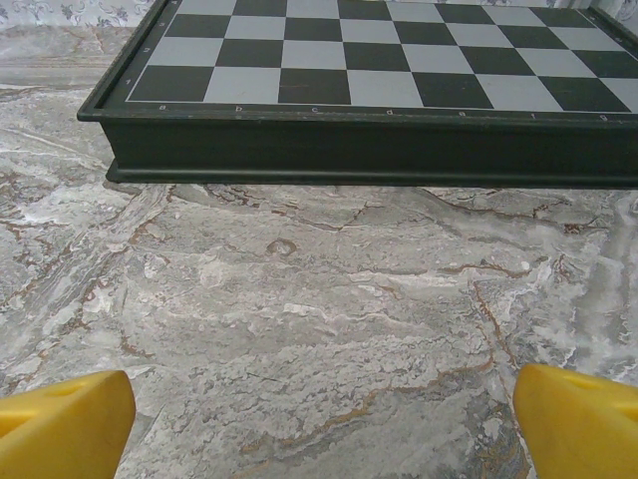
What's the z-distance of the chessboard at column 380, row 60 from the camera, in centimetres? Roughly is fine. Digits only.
25
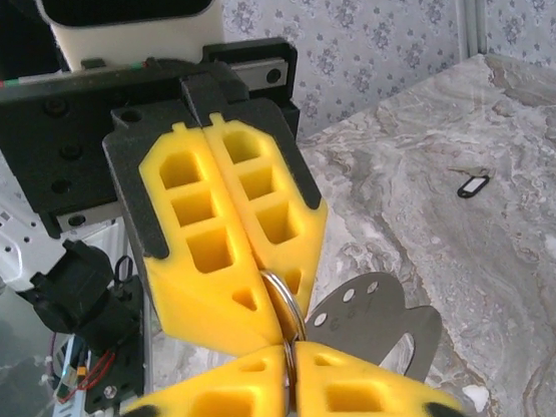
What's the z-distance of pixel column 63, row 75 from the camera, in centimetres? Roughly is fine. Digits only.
12
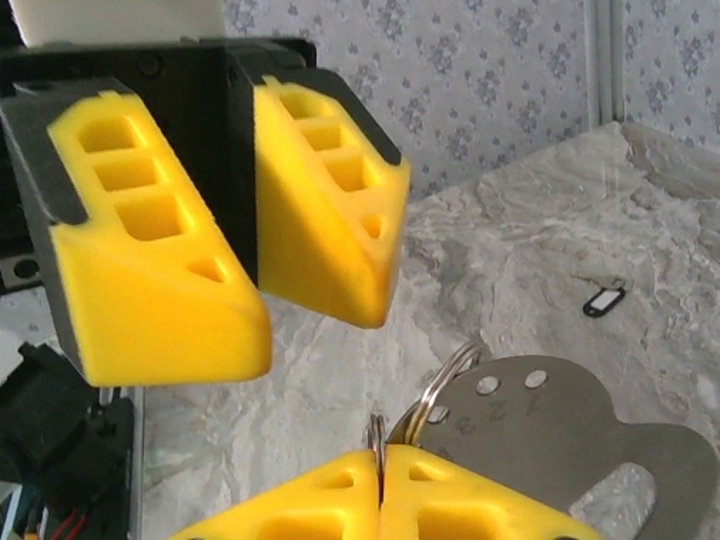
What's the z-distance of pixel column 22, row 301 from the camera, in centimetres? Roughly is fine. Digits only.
72
